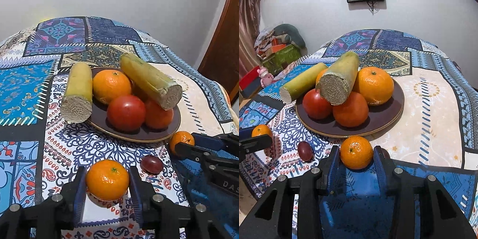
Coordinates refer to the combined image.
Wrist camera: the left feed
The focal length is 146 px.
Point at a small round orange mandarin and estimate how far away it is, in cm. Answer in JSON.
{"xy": [107, 179], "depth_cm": 10.0}
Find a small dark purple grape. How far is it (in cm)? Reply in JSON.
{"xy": [152, 164], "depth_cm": 15.7}
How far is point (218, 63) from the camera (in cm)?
144.2
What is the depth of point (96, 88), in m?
0.200
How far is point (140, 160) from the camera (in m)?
0.173
